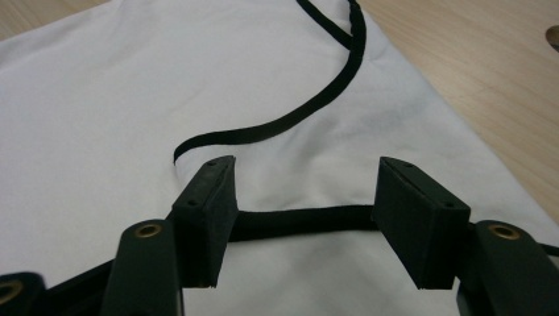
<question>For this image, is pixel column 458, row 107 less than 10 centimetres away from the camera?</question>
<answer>No.</answer>
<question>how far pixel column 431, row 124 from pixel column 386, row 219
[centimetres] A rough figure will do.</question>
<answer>roughly 11 centimetres</answer>
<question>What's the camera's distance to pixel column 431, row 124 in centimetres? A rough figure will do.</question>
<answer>It's about 17 centimetres away.</answer>
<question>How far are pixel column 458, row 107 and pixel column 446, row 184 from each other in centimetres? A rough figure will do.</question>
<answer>Somewhere around 6 centimetres.</answer>
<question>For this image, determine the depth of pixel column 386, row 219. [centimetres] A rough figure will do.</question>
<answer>Somewhere near 9 centimetres.</answer>
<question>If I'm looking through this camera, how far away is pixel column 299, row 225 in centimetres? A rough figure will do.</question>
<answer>The depth is 14 centimetres.</answer>
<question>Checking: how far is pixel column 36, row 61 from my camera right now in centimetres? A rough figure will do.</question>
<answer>About 19 centimetres.</answer>
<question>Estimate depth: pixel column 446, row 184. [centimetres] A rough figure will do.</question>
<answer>15 centimetres from the camera.</answer>
